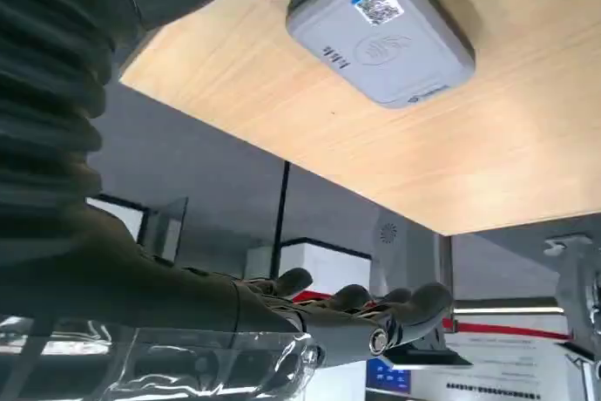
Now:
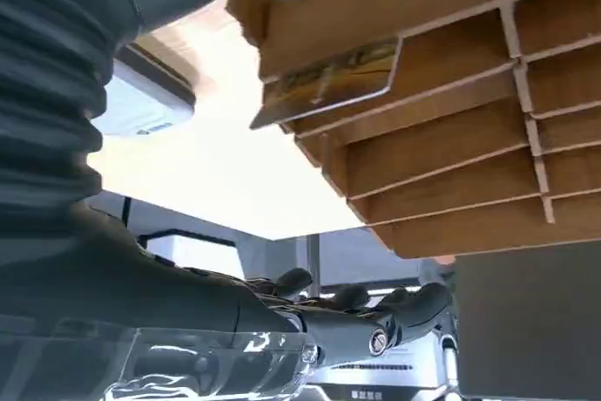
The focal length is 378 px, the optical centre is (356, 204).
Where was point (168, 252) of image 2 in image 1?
[298, 260]
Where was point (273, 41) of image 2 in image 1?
out of view
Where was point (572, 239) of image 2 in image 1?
out of view
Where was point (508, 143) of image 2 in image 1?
out of view
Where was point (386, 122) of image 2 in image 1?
out of view
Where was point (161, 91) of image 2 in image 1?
[458, 46]
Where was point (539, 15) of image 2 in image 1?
out of view
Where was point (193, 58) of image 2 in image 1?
[487, 11]
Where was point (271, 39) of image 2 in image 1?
out of view
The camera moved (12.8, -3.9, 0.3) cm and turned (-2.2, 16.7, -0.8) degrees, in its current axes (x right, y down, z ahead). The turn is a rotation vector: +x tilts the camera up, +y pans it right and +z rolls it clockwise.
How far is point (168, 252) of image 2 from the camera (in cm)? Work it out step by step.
In image 1: (298, 260)
Lens distortion: small
Without the rotation = (298, 260) rotated by (2.2, -16.7, 0.8) degrees = (176, 248)
Shift in x = 176 - 168 = 8 px, too small to triangulate
Depth ~ 325.5 cm
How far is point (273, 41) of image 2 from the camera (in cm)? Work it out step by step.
In image 1: out of view, so can't triangulate
Depth ~ 16.8 cm
